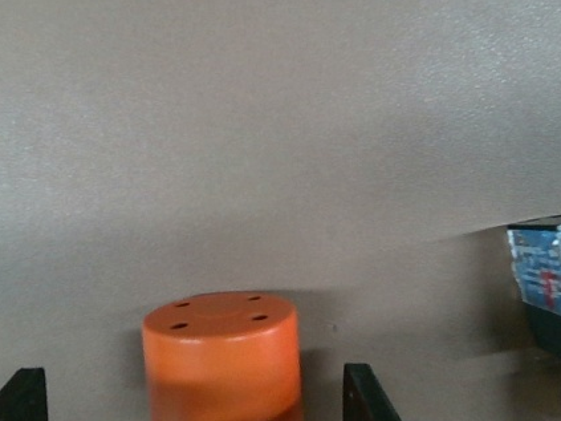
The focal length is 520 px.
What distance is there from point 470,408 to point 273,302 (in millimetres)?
74

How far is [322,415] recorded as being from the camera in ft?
0.577

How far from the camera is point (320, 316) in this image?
0.173 meters

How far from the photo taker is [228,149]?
0.550 ft

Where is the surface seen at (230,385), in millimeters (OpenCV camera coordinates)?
(-13, 45, 133)

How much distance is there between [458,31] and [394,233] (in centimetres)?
6.6

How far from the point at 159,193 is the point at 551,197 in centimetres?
12.5

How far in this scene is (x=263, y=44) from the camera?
0.539 feet

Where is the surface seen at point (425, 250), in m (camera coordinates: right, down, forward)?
(0.046, 0.013, 0.171)

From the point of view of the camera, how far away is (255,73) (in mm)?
165

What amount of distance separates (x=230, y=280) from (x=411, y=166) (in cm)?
7.0

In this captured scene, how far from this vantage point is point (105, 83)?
0.166 metres

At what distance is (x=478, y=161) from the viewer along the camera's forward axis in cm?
16.8

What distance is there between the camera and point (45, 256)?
0.171 m

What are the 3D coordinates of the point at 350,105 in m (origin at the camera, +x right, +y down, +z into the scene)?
(0.022, -0.034, 0.166)

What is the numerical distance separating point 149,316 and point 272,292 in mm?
42

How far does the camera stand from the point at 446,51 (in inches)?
6.48

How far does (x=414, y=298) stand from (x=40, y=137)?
0.136 metres
